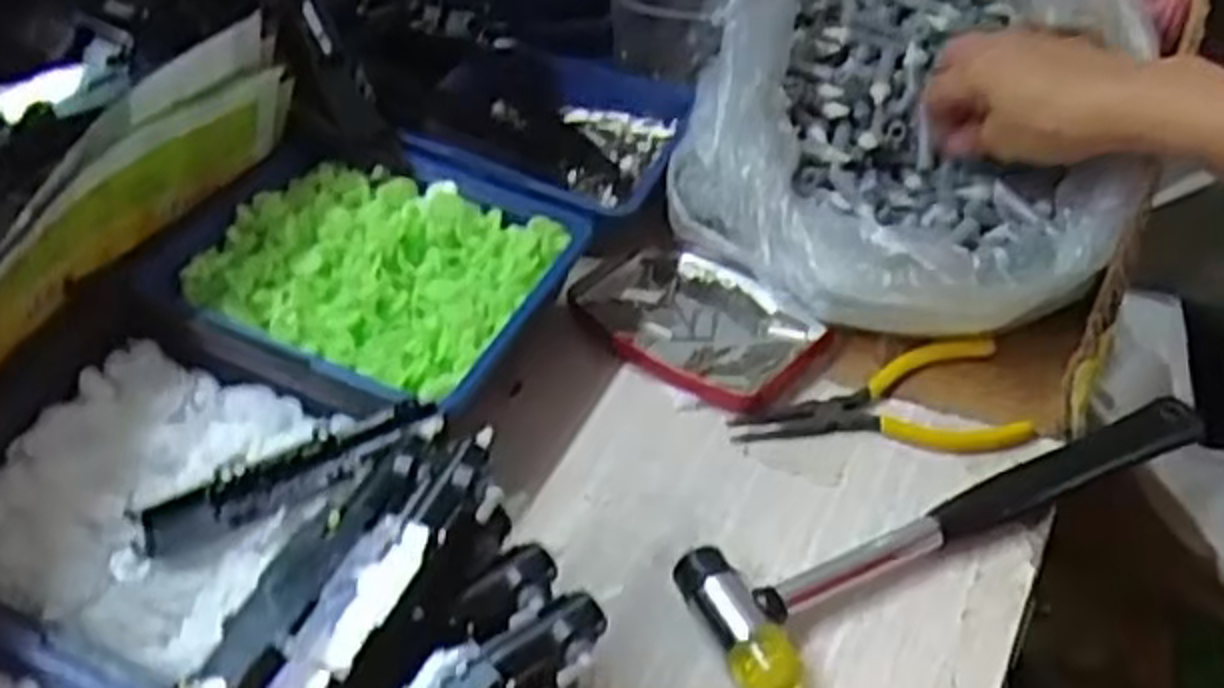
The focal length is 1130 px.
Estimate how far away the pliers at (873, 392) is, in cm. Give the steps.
Edges: (729, 423), (1036, 434)
Physical span parallel to the image plane ~ 13.8 cm
Span in the image = sqrt((1036 - 729)**2 + (434 - 423)**2) = 307 px
Distance from the camera = focal length * physical span / span in the image = 1130 * 13.8 / 307 = 50.8 cm
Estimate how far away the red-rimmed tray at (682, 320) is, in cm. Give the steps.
Edges: (592, 269), (796, 382)
Physical span parallel to the image plane ~ 11.6 cm
Span in the image = sqrt((796 - 592)**2 + (382 - 269)**2) = 233 px
Distance from the camera = focal length * physical span / span in the image = 1130 * 11.6 / 233 = 56.3 cm
